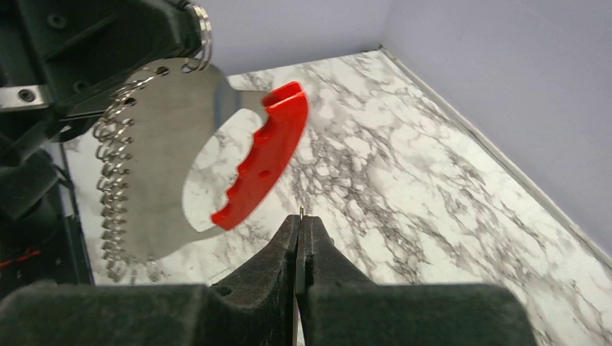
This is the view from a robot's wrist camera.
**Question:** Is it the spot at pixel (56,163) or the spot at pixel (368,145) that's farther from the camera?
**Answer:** the spot at pixel (368,145)

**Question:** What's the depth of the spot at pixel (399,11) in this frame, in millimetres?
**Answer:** around 860 mm

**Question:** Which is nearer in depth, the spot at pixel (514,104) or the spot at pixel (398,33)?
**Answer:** the spot at pixel (514,104)

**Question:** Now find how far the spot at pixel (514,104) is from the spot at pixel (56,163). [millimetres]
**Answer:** around 797 mm

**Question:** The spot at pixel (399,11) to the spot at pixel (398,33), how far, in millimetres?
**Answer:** around 51 mm

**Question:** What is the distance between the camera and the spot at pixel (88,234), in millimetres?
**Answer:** around 477 mm

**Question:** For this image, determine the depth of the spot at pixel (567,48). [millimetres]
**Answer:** around 569 mm

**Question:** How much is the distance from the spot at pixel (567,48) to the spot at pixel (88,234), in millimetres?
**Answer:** around 779 mm

